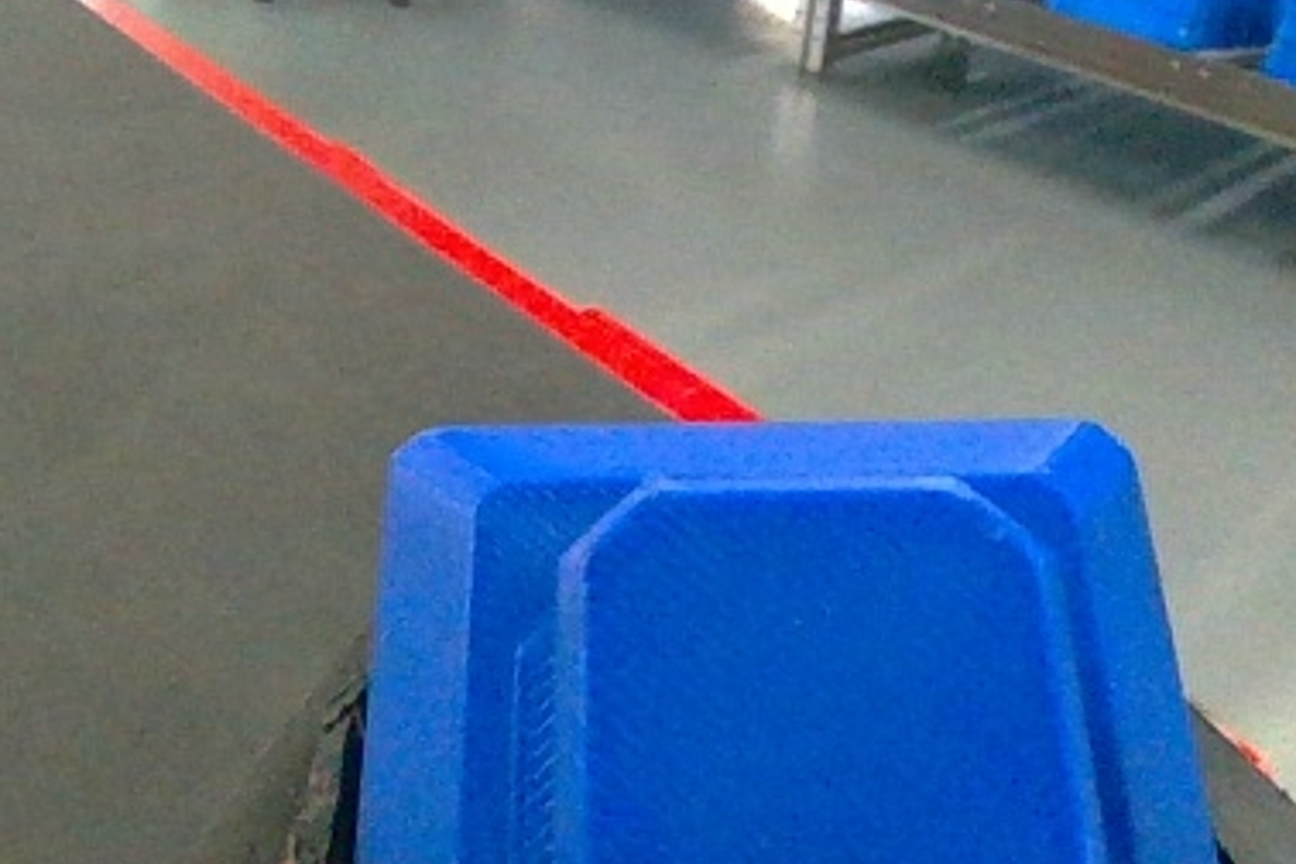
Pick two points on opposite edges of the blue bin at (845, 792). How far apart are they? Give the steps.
Physical size ≈ 4.5 cm
Edges: (361, 792), (1201, 792)
Size in the image = 1201 − 361 = 840 px
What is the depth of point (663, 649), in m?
0.07
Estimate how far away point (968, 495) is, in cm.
7.0
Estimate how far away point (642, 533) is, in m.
0.07
